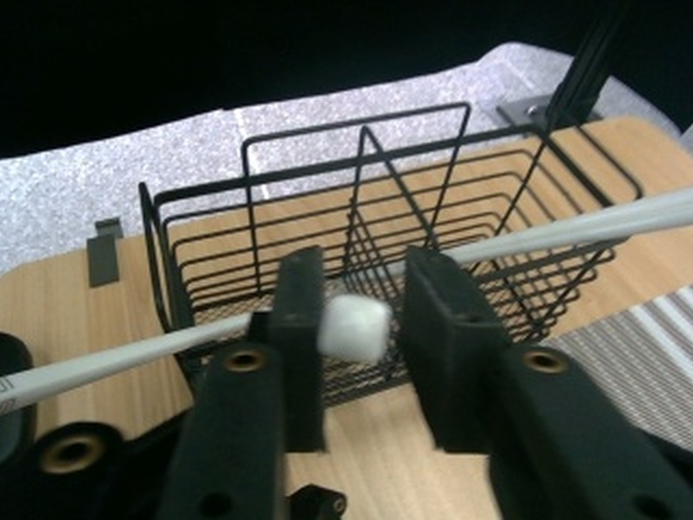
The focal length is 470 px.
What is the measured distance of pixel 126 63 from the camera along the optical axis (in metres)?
0.945

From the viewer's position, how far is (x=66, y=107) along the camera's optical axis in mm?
963

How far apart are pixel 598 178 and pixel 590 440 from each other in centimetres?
43.0

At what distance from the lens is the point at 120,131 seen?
1066mm

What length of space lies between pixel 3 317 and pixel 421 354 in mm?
325

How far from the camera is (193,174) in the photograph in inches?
50.13

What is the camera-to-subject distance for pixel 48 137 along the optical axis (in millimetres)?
1003

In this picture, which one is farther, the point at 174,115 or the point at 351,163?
the point at 174,115

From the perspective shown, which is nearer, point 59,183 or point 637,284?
point 637,284

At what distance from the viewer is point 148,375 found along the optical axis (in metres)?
0.287

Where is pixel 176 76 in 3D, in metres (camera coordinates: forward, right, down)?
(1.017, -0.376, -0.405)

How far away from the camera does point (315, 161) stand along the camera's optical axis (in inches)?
52.57

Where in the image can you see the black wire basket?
[221,230]

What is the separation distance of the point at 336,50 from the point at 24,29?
65.5 centimetres

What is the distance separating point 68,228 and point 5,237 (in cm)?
14.8

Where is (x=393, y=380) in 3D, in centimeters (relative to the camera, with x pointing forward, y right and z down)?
(26.3, 2.5, 6.7)

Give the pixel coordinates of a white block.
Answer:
(356, 326)

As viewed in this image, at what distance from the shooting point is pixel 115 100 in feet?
3.283

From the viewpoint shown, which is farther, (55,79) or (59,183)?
(59,183)
